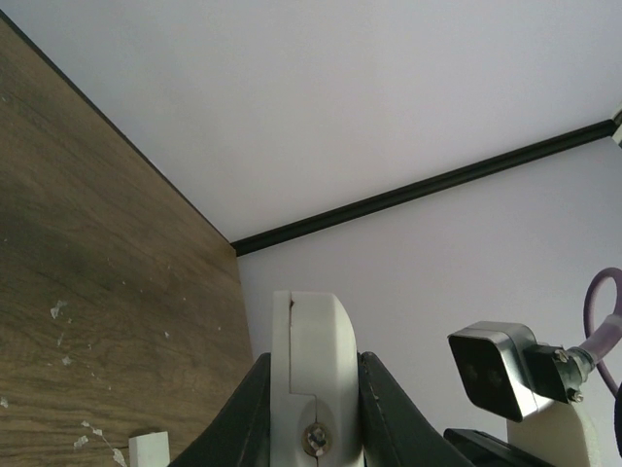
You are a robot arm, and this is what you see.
nearer to lens (the surface at (107, 214) / the surface at (382, 202)): the surface at (107, 214)
the surface at (499, 279) range from camera: 803 mm
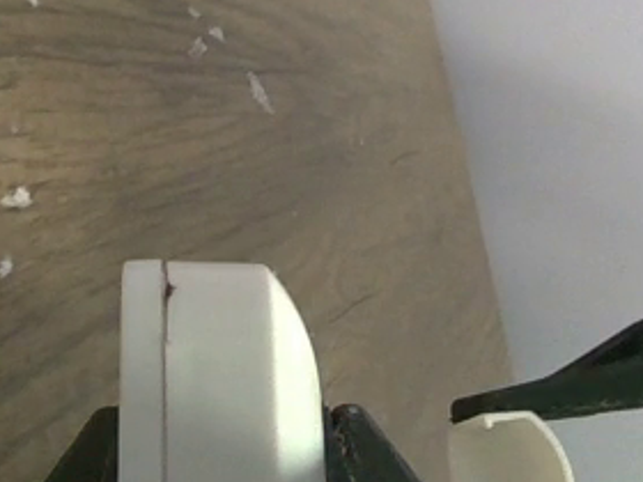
nearer to lens (the surface at (419, 384) / the surface at (175, 210)): the surface at (175, 210)
the surface at (432, 184) range from camera: 603 mm
